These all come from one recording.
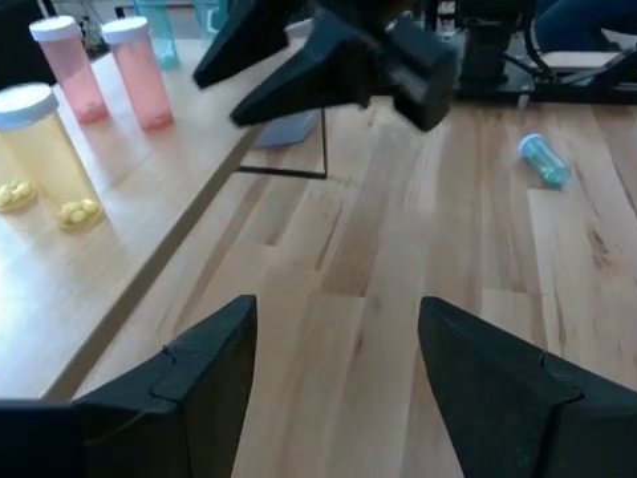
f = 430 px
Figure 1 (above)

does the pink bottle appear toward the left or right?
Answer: left
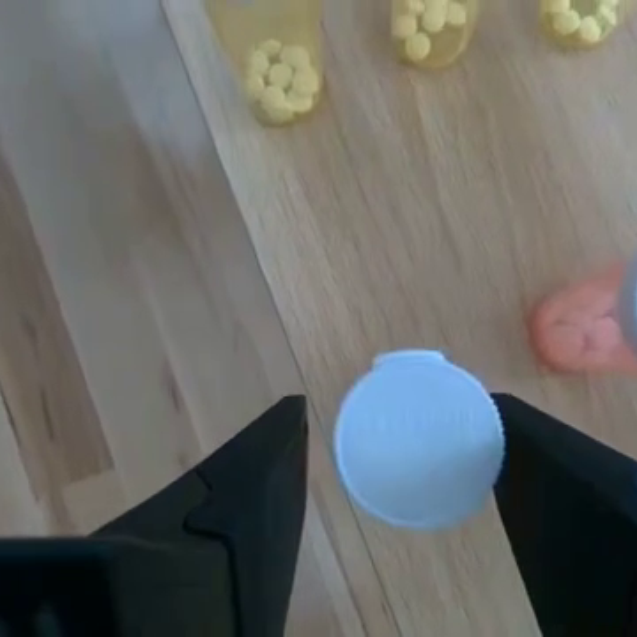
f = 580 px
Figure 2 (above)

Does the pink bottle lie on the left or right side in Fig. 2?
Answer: right
